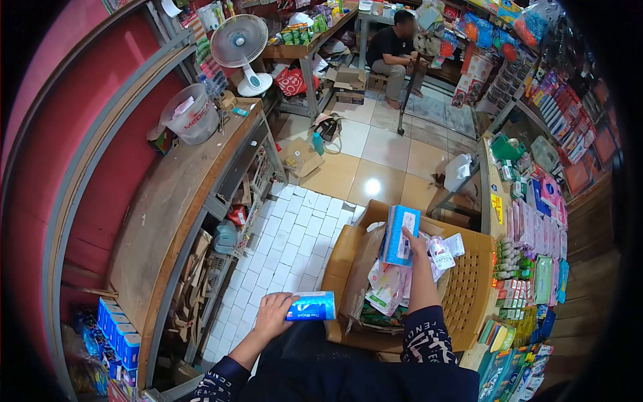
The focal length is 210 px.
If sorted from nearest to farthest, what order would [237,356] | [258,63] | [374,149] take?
[237,356], [258,63], [374,149]

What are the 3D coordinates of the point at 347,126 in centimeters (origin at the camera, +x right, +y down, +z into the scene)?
(30.5, -66.5, 174.2)

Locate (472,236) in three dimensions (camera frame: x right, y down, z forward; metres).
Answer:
(0.596, 0.133, 0.588)

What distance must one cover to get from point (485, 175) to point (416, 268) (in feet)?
1.97

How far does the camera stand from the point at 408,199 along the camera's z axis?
144.0cm

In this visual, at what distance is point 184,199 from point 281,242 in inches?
31.69

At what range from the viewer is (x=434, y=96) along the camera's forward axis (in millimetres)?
1812

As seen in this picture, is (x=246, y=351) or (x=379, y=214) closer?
(x=246, y=351)

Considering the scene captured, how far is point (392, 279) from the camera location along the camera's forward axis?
63.4cm

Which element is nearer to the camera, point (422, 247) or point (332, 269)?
point (422, 247)

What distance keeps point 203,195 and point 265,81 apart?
90.0 centimetres

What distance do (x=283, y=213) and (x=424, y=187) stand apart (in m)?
1.11

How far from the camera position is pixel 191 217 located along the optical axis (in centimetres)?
69.2

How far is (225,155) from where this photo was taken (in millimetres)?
805

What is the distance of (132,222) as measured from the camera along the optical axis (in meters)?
0.72

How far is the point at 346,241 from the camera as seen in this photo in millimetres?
969

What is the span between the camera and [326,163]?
1.63 metres

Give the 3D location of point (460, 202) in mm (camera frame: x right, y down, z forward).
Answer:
(1218, 12, 1378)

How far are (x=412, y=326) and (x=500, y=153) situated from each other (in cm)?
84.1

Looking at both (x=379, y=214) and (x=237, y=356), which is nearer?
(x=237, y=356)

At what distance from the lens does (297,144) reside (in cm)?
161.7

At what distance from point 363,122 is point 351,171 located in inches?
20.03

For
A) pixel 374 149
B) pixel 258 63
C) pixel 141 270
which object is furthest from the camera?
pixel 374 149
